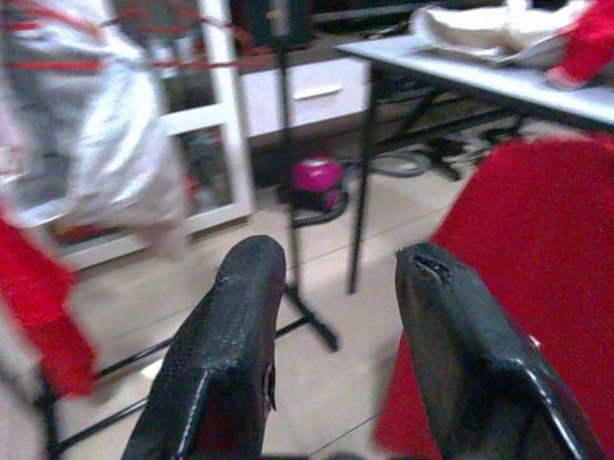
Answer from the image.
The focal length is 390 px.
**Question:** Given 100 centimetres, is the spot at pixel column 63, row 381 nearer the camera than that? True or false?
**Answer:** True.

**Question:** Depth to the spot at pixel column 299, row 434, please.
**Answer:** ~79.9 centimetres.

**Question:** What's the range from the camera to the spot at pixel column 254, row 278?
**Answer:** ~7.6 centimetres.

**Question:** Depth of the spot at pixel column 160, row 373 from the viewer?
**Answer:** ~6.1 centimetres.

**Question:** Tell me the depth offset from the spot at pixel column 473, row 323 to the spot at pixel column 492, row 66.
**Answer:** ~59.6 centimetres.

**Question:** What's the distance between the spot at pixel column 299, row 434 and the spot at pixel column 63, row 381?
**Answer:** ~48.0 centimetres.

